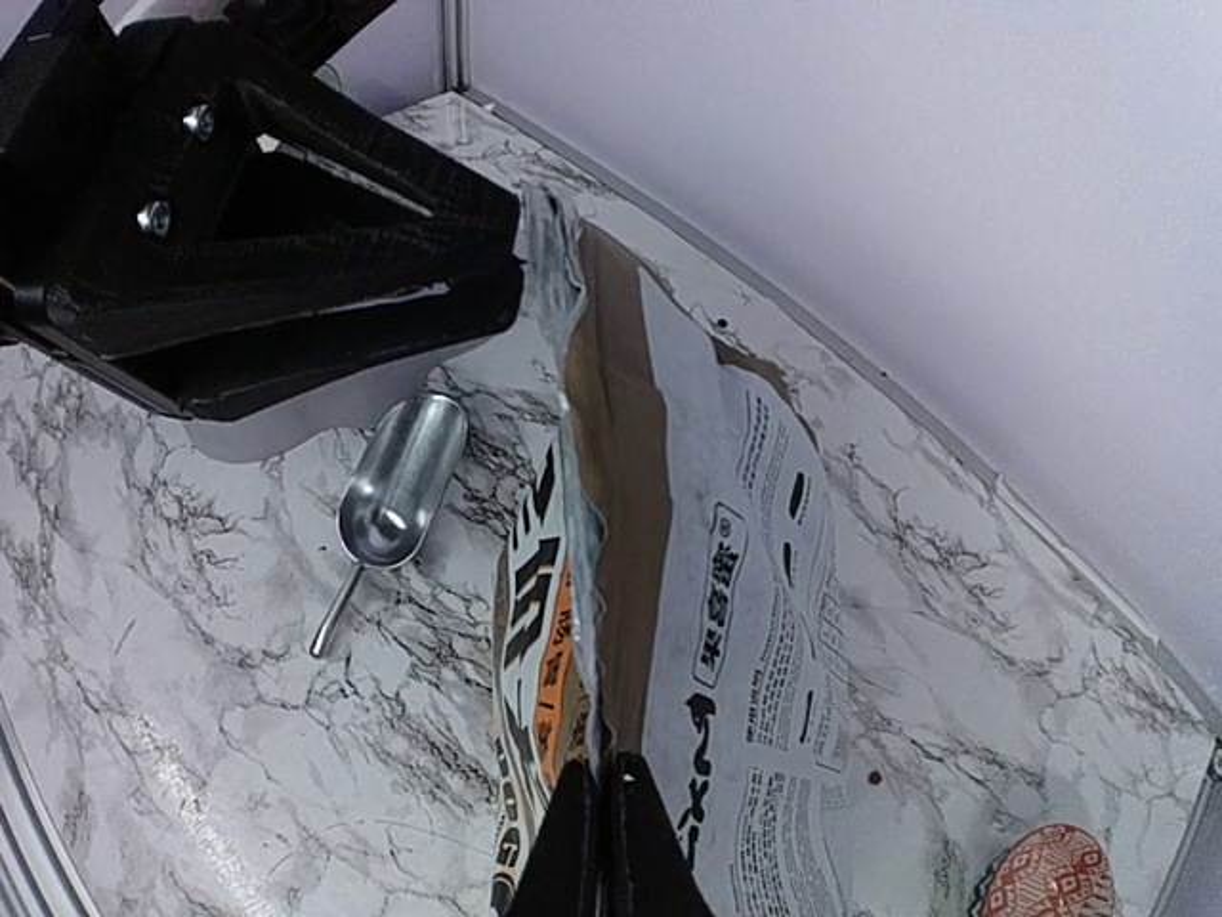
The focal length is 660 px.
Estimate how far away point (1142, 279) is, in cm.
33.2
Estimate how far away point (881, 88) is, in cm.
41.0
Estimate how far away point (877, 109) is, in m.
0.423
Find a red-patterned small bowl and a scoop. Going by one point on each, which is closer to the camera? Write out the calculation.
Red-patterned small bowl: pixel (1054, 874), depth: about 30.4 cm
Scoop: pixel (396, 488), depth: about 43.9 cm
Depths: 30.4 < 43.9
Answer: red-patterned small bowl
